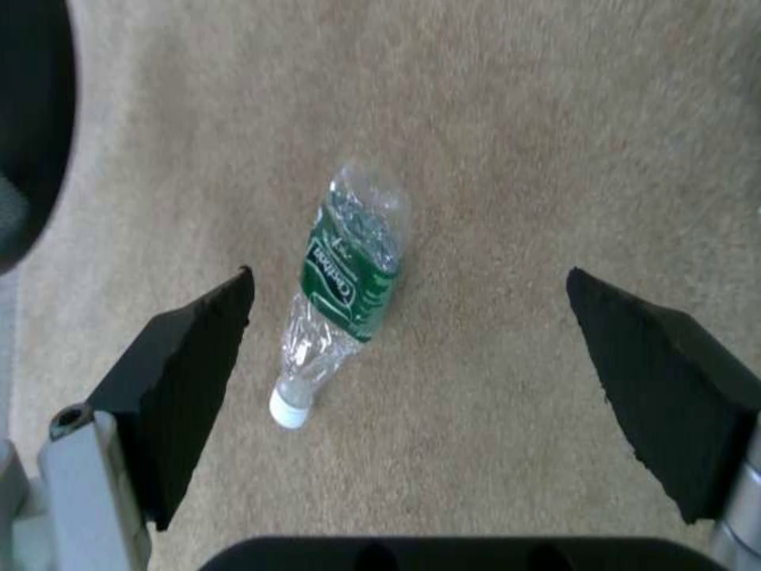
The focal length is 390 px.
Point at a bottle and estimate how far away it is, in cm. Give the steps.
Location: (357, 239)
Edges: (300, 288), (385, 311)
Size in pixels = √((385 − 300)² + (311 − 288)²) = 88 px
True size ≈ 6.5 cm
Distance from the camera = focal length × true size ÷ size in pixels = 390 × 6.5 ÷ 88 = 28.8 cm
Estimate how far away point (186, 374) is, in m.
0.089
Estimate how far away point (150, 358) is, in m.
0.083
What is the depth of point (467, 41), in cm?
26.1
